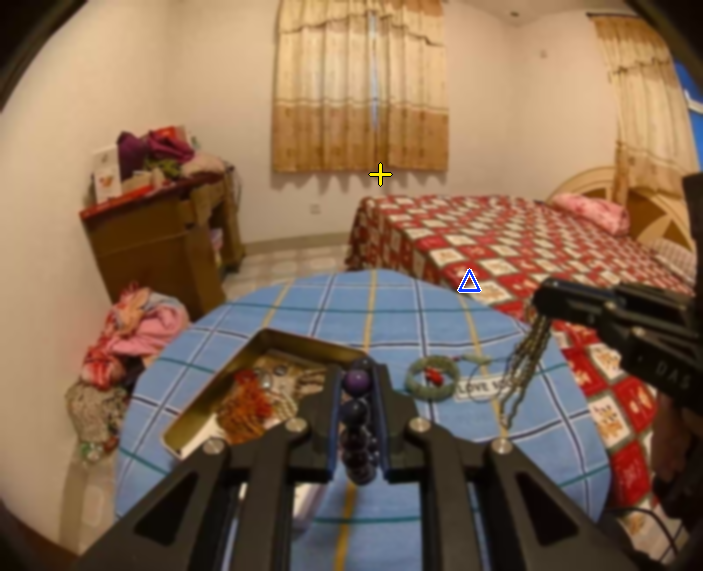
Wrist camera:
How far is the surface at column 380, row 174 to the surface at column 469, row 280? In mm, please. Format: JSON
{"value_mm": 1876}
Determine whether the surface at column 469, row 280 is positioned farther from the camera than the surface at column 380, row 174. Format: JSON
{"value": false}
